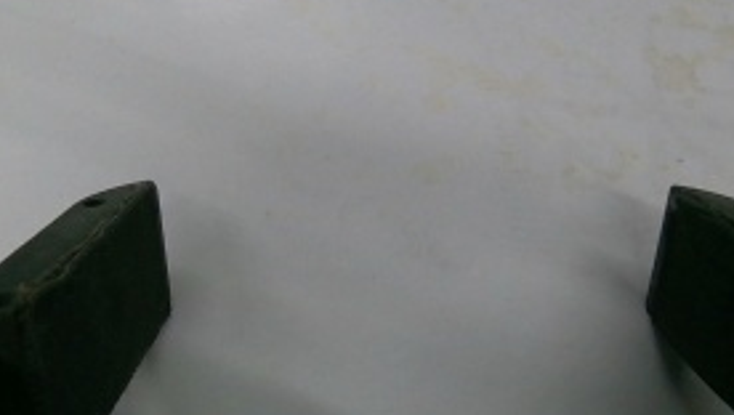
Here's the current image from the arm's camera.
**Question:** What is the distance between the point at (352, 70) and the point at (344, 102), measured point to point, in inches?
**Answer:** around 0.3 inches

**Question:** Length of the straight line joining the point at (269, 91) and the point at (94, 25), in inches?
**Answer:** around 1.7 inches

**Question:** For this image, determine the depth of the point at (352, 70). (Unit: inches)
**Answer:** around 4.8 inches

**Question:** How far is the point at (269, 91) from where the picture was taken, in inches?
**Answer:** around 4.6 inches

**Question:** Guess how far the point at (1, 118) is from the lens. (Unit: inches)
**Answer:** around 4.5 inches

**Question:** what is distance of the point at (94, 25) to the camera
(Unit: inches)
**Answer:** around 4.9 inches

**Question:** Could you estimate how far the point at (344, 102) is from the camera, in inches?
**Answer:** around 4.6 inches

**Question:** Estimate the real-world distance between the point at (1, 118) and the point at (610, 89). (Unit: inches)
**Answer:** around 4.9 inches

